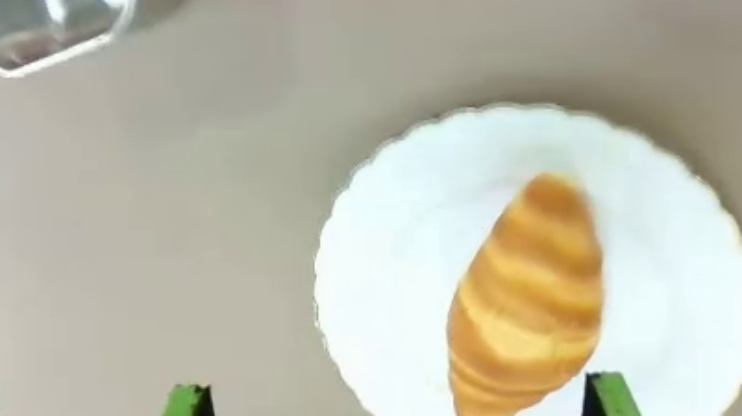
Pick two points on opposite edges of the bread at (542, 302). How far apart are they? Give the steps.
Real span ~ 6.7 cm
Endpoints: (452, 302), (602, 302)
Span in pixels = 602 - 452 = 150 px
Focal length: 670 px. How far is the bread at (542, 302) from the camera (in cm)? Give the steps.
Depth = focal length * real span / span in pixels = 670 * 6.7 / 150 = 29.9 cm
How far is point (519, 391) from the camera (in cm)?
29.6
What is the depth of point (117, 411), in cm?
49.8
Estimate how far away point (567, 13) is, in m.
0.262
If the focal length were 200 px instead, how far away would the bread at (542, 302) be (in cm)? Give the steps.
Depth = focal length * real span / span in pixels = 200 * 6.7 / 150 = 8.9 cm
